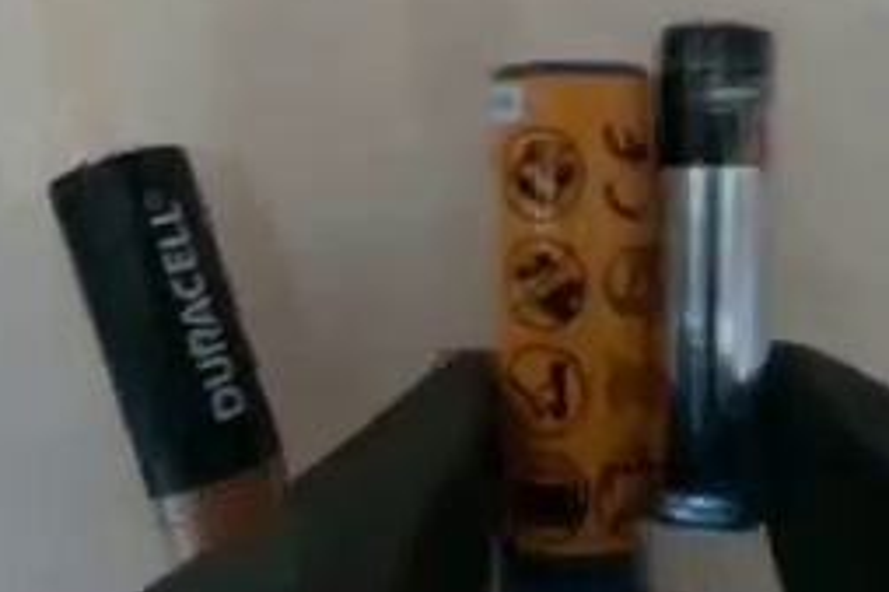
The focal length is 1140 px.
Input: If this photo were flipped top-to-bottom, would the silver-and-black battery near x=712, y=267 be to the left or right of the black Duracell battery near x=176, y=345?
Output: Right
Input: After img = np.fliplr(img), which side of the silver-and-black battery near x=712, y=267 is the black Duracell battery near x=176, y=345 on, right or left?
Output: Right
